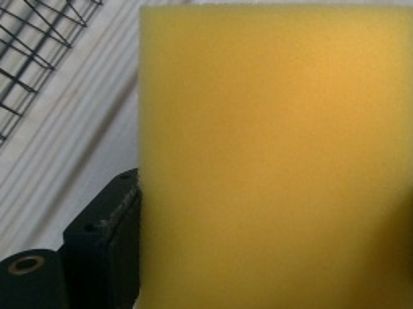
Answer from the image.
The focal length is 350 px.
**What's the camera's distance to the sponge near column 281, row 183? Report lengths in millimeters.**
74 millimeters

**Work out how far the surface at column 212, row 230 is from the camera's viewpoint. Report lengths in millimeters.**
76 millimeters

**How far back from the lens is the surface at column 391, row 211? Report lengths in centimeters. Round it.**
7 centimeters

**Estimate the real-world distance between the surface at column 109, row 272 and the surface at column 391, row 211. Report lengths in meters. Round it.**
0.06 meters

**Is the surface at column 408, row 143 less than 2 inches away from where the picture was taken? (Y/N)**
N

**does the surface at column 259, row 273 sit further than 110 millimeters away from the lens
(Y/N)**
N

